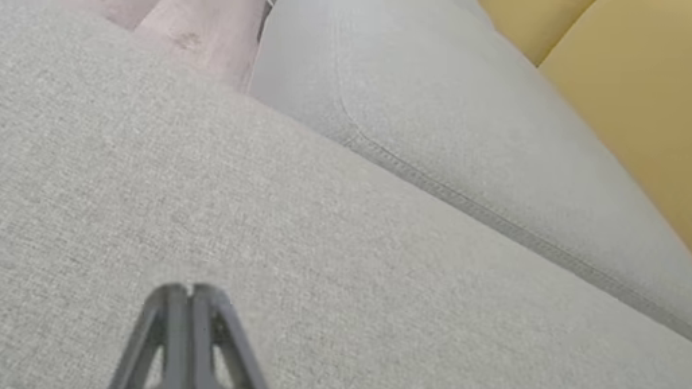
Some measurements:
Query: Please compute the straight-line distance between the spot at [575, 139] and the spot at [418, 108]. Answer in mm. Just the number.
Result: 391
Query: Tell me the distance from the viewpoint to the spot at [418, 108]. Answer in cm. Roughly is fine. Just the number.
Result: 72
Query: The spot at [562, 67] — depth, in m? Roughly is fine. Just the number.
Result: 1.63
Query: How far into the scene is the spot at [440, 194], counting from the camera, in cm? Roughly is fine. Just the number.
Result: 66
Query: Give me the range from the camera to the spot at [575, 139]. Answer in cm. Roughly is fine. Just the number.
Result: 103
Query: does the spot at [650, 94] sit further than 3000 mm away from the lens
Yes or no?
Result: no
